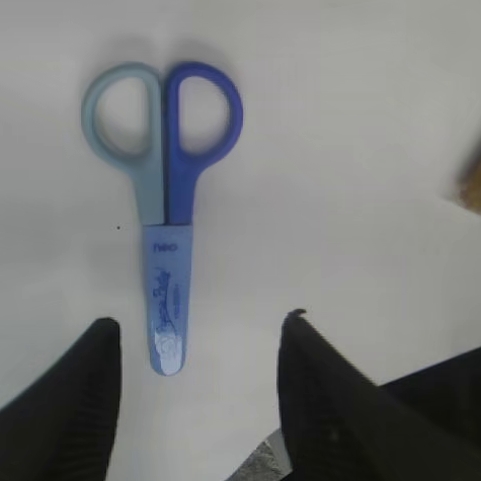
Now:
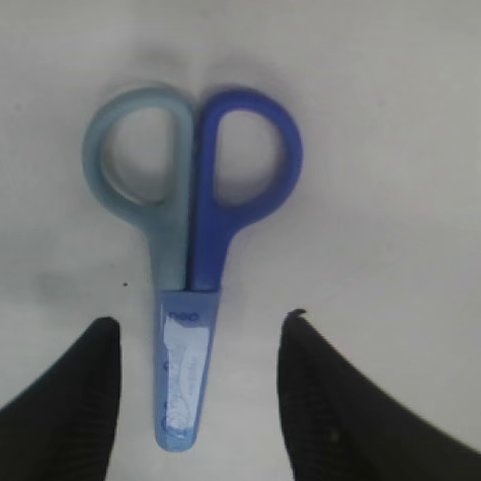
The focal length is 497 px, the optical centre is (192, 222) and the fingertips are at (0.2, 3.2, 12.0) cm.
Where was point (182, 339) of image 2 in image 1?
[166, 267]
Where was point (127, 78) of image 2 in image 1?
[108, 60]
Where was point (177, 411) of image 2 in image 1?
[167, 335]
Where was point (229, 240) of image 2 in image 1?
[195, 181]
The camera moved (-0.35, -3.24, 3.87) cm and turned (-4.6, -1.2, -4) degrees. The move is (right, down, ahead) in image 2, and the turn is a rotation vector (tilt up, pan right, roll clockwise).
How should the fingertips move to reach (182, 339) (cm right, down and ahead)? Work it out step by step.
Same point in image 1: (166, 267)
Lens distortion: small
Without the rotation = (166, 267) rotated by (4.6, 1.2, 4) degrees = (175, 225)
Disparity in y = 225 - 339 = -114 px
Pixels from centre = 225 - 222 = 3 px
Depth = (focal length * move down - pixels from centre * move ahead) / disparity = (497 * (-3.24) - 3 * 3.87) / (-114) = (-1610.28 - 11.61) / (-114) = -1621.89 / (-114) = 14.2 cm
Right of the camera = (x - centre x) * depth / focal length = (182 - 192) * 14.2 / 497 = -0.3 cm
Down from the camera = (y - centre y) * depth / focal length = (339 - 222) * 14.2 / 497 = 3.3 cm
From the fingertips = (right, down, depth) - fingertips = (-0.3, 3.3, 14.2) - (0.2, 3.2, 12.0) = (-0.5, 0.1, 2.2) cm
If I closed now, would that point be between the fingertips? no
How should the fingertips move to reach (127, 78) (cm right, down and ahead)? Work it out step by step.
Same point in image 1: (108, 60)
Lens distortion: small
Without the rotation = (108, 60) rotated by (4.6, 1.2, 4) degrees = (129, 10)
Disparity in y = 10 - 78 = -68 px
Pixels from centre = 10 - 222 = -212 px
Depth = (focal length * move down - pixels from centre * move ahead) / disparity = (497 * (-3.24) - (-212) * 3.87) / (-68) = (-1610.28 - (-820.44)) / (-68) = -789.84 / (-68) = 11.6 cm
Right of the camera = (x - centre x) * depth / focal length = (127 - 192) * 11.6 / 497 = -1.5 cm
Down from the camera = (y - centre y) * depth / focal length = (78 - 222) * 11.6 / 497 = -3.4 cm
From the fingertips = (right, down, depth) - fingertips = (-1.5, -3.4, 11.6) - (0.2, 3.2, 12.0) = (-1.7, -6.6, -0.4) cm
If I closed now, would that point be between the fingertips? no
